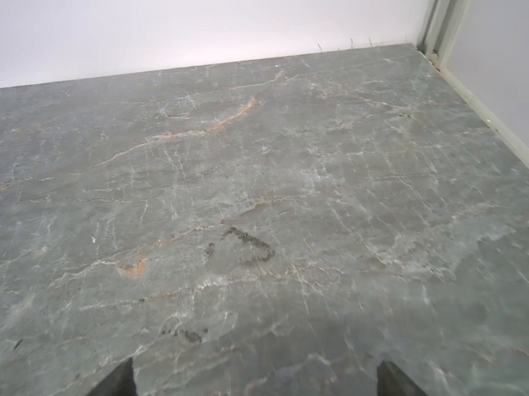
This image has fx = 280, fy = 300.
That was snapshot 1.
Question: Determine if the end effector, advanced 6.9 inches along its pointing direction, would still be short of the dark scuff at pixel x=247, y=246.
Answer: No.

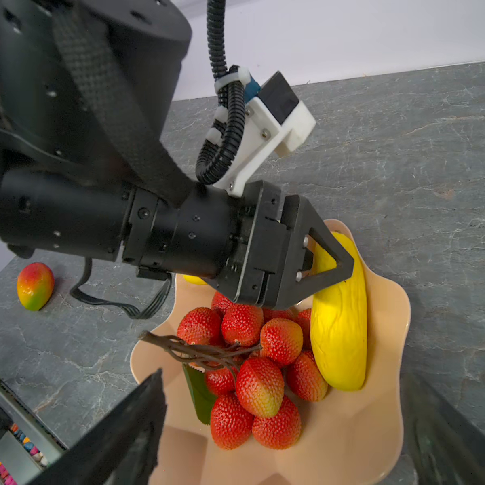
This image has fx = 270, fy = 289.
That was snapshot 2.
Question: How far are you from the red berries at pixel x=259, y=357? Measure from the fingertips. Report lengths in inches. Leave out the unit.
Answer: 5.1

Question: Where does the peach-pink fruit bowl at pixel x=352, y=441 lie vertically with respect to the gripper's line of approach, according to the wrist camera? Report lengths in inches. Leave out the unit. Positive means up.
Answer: -4.9

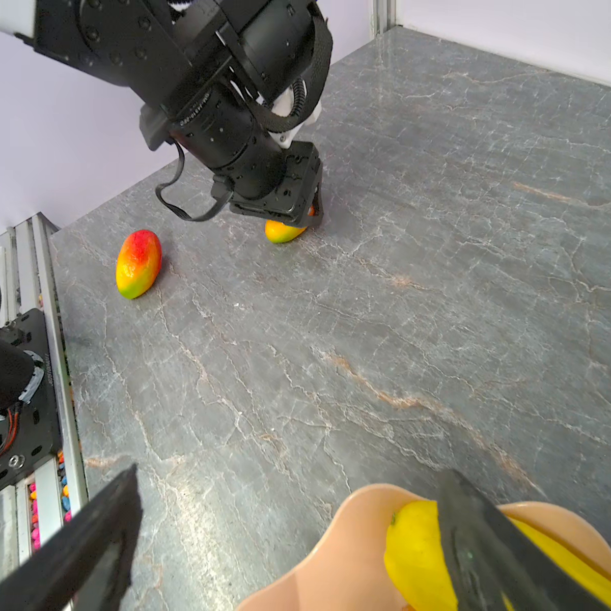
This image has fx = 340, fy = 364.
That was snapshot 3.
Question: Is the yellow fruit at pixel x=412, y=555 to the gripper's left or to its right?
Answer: right

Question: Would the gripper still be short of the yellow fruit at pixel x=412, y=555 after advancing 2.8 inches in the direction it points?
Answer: No.

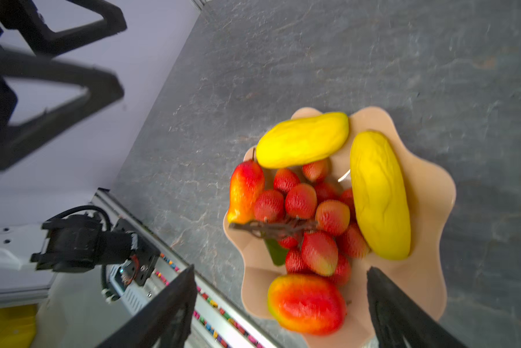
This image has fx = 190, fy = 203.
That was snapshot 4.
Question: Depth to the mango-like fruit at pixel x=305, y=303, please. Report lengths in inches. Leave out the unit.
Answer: 6.9

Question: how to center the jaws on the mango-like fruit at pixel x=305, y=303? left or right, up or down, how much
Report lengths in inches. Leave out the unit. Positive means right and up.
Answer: (1.0, -3.7)

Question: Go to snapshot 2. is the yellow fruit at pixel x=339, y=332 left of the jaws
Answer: No.

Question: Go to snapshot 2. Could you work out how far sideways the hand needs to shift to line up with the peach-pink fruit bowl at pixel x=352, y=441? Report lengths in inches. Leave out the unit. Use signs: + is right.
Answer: 2.0

